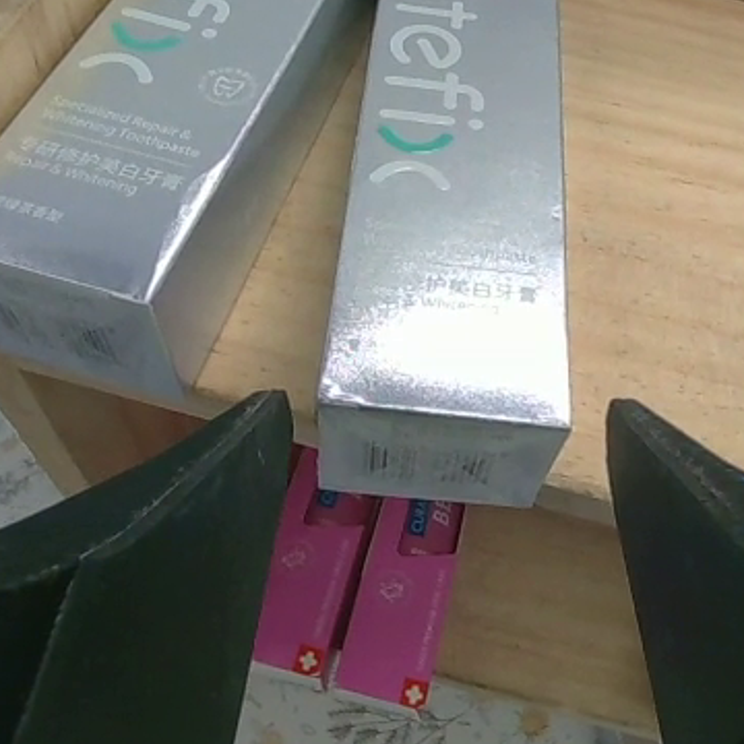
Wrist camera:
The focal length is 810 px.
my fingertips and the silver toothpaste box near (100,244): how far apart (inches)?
2.7 in
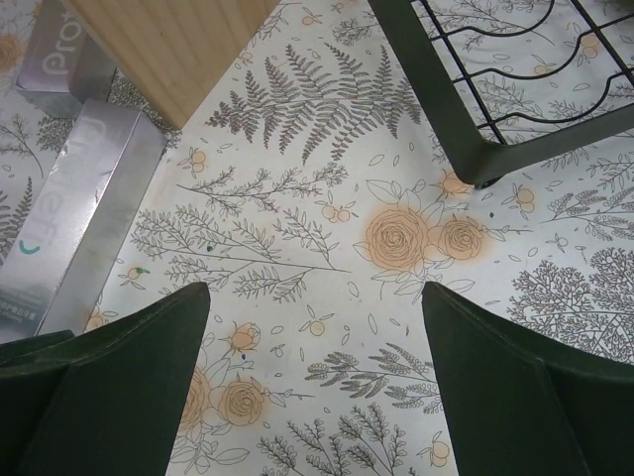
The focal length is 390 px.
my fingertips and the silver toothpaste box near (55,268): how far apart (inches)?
6.9 in
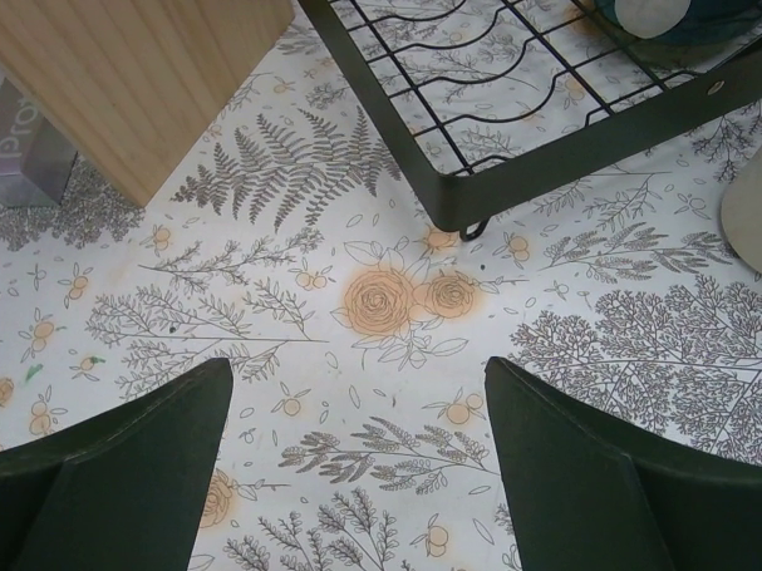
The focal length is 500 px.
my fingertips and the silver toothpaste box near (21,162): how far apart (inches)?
11.7 in
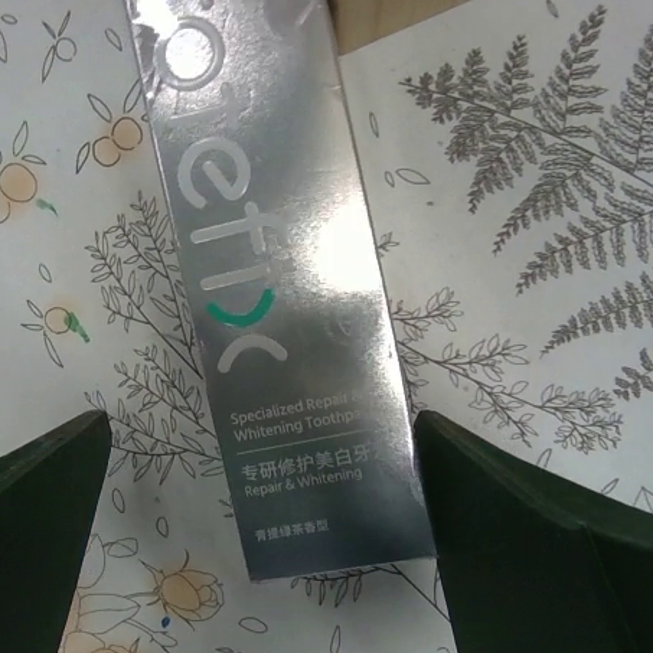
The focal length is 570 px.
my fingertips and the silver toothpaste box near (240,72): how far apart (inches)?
3.3 in
